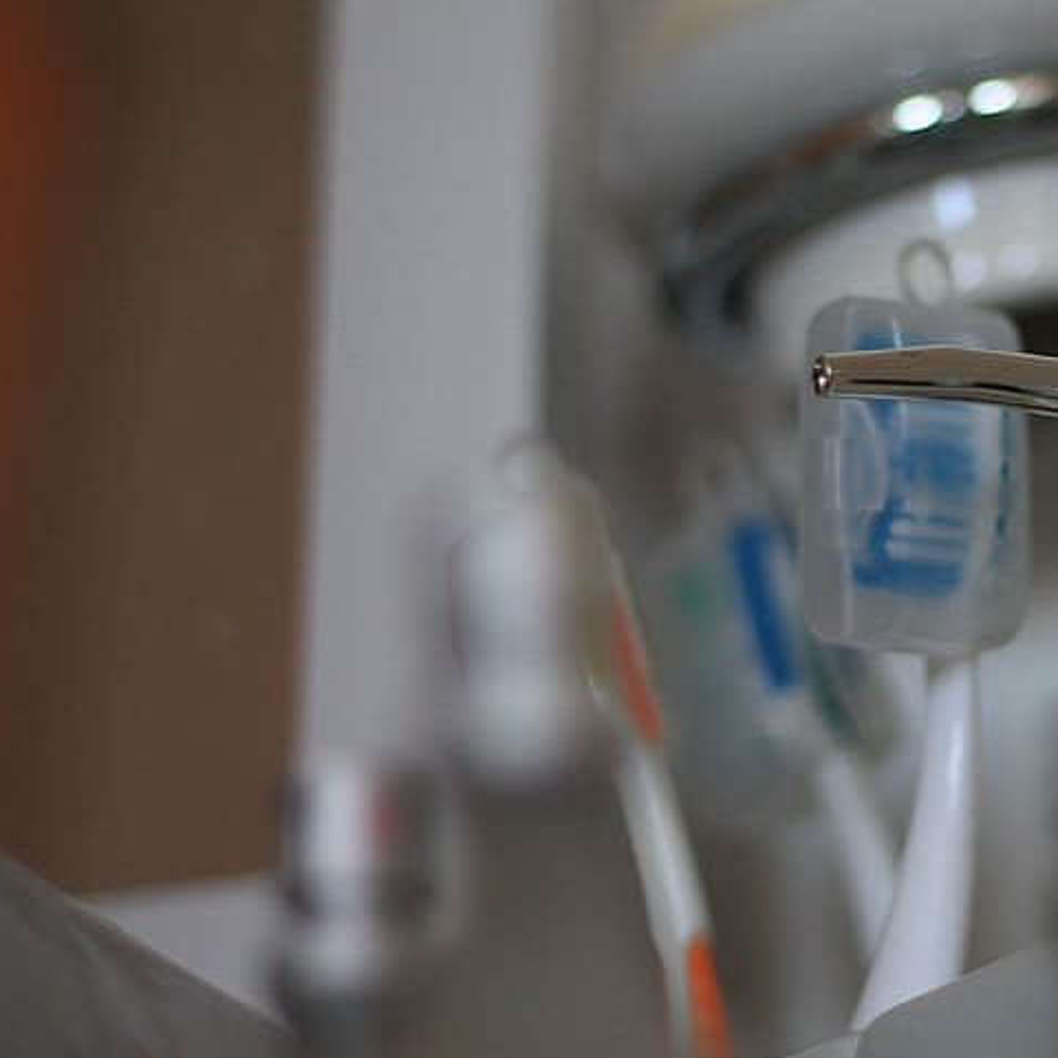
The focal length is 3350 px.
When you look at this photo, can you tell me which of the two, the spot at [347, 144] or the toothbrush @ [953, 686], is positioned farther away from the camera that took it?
the spot at [347, 144]
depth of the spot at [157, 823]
20 inches
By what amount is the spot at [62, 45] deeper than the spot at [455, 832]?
10 inches
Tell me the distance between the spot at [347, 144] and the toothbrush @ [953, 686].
7 inches
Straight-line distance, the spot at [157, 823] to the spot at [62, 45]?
5 inches
